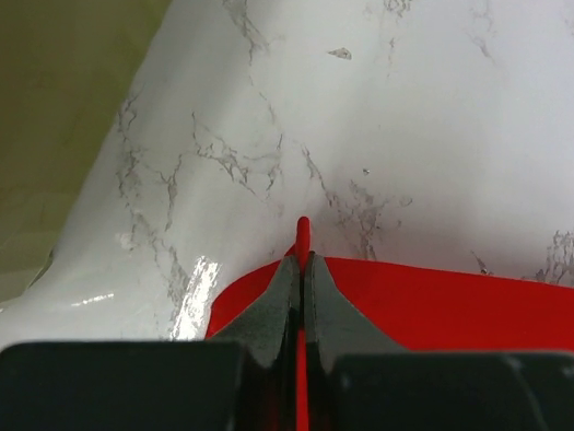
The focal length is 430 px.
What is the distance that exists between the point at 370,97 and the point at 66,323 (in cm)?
18.8

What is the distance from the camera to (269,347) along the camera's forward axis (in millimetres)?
75

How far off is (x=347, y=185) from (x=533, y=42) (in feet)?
0.416

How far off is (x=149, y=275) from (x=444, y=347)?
14.8 cm

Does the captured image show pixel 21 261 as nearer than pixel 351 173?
Yes

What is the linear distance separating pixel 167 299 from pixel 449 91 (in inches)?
7.01

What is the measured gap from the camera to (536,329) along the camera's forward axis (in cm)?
20.3

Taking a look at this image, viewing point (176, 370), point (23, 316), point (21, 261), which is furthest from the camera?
point (23, 316)

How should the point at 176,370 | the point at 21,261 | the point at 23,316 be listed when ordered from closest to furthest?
1. the point at 176,370
2. the point at 21,261
3. the point at 23,316

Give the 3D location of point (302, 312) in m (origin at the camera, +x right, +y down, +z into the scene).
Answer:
(0.004, 0.023, 0.102)

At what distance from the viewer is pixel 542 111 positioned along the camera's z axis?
218mm

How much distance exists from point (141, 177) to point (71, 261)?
0.053m

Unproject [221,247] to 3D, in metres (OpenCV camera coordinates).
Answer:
(-0.032, 0.016, 0.214)

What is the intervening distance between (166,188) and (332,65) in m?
0.105

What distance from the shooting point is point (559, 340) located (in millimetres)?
204

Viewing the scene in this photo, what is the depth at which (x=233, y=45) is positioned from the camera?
219 millimetres

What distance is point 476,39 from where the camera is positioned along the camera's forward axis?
220mm

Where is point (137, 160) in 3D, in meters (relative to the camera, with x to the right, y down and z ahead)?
(-0.074, -0.028, 0.216)

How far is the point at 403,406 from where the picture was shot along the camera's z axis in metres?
0.031

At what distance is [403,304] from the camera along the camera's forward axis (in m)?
0.204

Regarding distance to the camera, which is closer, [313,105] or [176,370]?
[176,370]

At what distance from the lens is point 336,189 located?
216 mm

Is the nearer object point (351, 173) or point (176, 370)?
point (176, 370)
